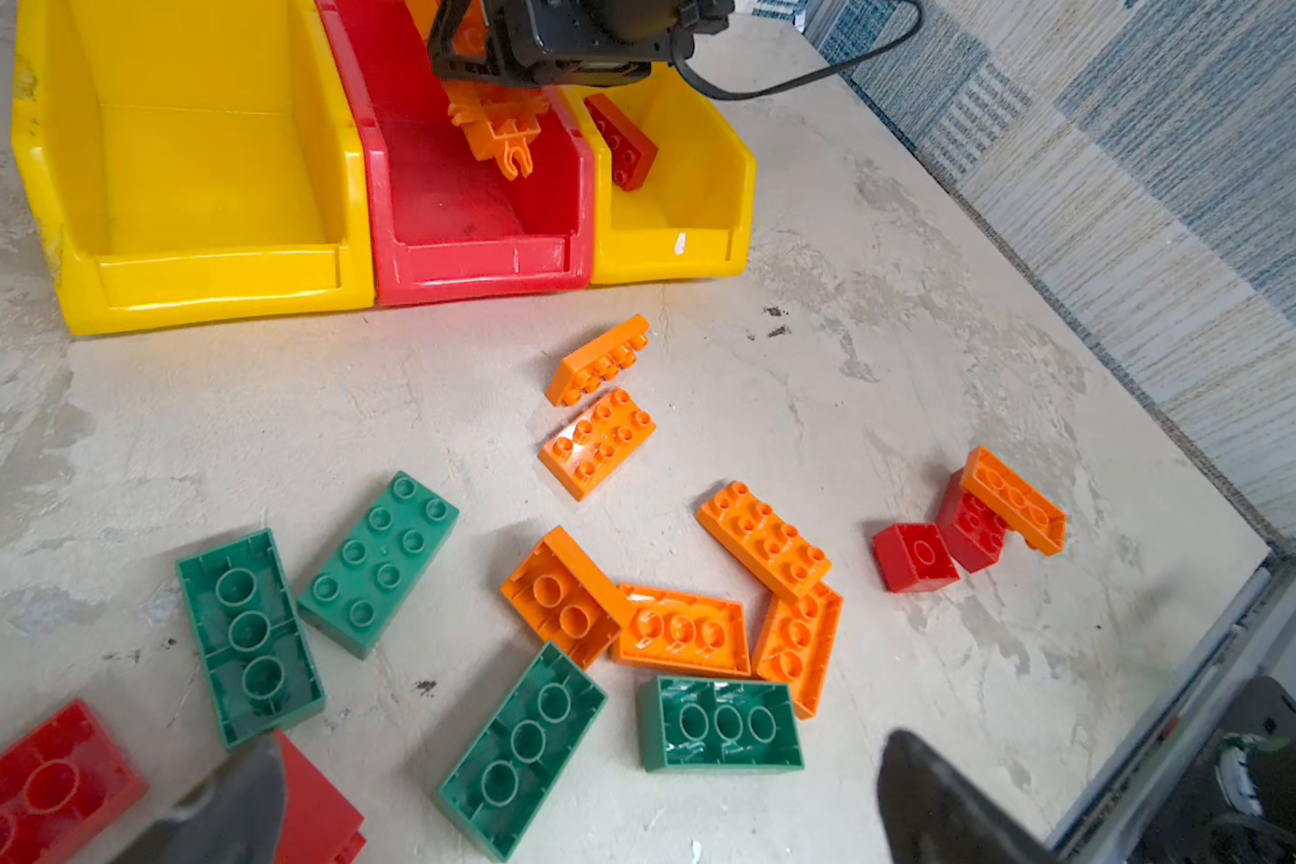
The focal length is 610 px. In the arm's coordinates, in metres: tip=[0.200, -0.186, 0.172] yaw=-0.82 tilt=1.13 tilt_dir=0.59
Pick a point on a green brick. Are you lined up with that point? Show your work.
Green brick: at (522, 751)
Spot straight below the gripper: (429, 838)
Error right in the picture ≈ 0.030 m
Error up in the picture ≈ 0.025 m
Picture right, in the arm's axes = (cos(yaw), sin(yaw)) = (cos(-0.82), sin(-0.82)) = (0.682, -0.731)
Picture up, in the arm's axes = (-sin(yaw), cos(yaw)) = (0.731, 0.682)
Move = error right × picture right + error up × picture up = 0.030 × (0.682, -0.731) + 0.025 × (0.731, 0.682) = (0.039, -0.005) m
New position = tip + move = (0.200, -0.186) + (0.039, -0.005) = (0.239, -0.191) m
Length of the move = √(0.039² + (-0.005)²) = 0.039 m
Lined up (within 0.02 m)? 0.039 ≥ 0.02, so no
